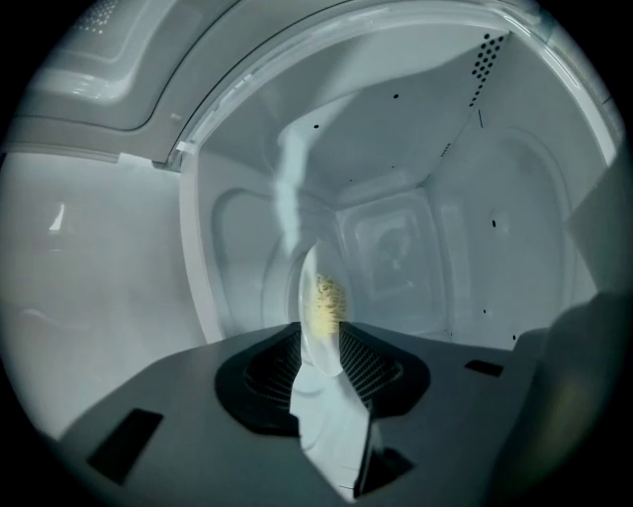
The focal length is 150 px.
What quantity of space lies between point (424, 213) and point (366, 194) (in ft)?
0.37

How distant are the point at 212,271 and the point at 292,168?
0.11 meters

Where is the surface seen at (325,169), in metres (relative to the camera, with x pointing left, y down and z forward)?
(-0.010, -0.092, 0.156)

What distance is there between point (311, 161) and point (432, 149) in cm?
13.4

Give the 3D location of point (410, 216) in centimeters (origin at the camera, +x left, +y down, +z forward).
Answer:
(-17.0, -6.3, 23.9)

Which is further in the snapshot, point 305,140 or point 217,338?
point 305,140

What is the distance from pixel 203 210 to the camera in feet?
0.23

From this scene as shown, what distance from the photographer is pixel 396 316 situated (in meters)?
0.26

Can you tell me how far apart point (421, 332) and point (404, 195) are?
26.5 cm

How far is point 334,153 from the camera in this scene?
132mm

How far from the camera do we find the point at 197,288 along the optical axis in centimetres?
6.9

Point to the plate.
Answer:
[314,297]

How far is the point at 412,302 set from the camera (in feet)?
0.81

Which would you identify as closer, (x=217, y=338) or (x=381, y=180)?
(x=217, y=338)

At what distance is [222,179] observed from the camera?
8.1 cm

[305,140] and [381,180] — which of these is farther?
[381,180]

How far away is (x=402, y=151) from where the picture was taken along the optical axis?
13.4 cm

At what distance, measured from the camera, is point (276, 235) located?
0.13 meters
